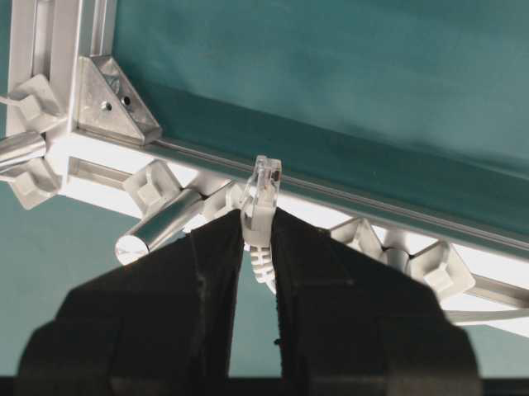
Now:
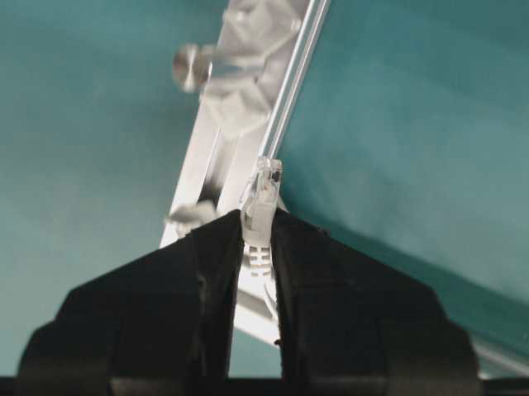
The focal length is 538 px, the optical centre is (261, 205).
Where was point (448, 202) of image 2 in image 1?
[278, 48]
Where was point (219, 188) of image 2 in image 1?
[48, 58]
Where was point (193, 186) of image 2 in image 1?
[23, 61]
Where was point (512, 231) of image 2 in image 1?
[340, 65]
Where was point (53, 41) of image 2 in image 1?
out of view
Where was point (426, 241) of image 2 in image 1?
[265, 92]
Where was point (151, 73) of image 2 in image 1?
out of view
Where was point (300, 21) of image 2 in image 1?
out of view
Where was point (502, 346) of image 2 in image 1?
[352, 185]
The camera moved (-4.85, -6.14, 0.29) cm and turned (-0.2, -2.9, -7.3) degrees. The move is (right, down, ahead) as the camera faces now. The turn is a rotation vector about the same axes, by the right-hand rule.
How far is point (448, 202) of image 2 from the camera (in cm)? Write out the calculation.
Same point in image 1: (278, 48)
Lens distortion: small
With the camera's turn undone = (278, 48) rotated by (0.2, 2.9, 7.3) degrees = (325, 51)
Parallax in y = 51 - 202 = -151 px
Pixels from centre = 51 - 205 = -154 px
Depth = (focal length × move down - pixels from centre × move ahead) / parallax = (538 × (-6.14) - (-154) × 0.29) / (-151) = (-3303.32 - (-44.66)) / (-151) = -3258.66 / (-151) = 21.6 cm
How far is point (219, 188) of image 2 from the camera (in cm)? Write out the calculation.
Same point in image 1: (48, 58)
Lens distortion: small
With the camera's turn undone = (48, 58) rotated by (0.2, 2.9, 7.3) degrees = (99, 35)
Parallax in y = 35 - 188 = -153 px
Pixels from centre = 35 - 205 = -170 px
Depth = (focal length × move down - pixels from centre × move ahead) / parallax = (538 × (-6.14) - (-170) × 0.29) / (-153) = (-3303.32 - (-49.3)) / (-153) = -3254.02 / (-153) = 21.3 cm
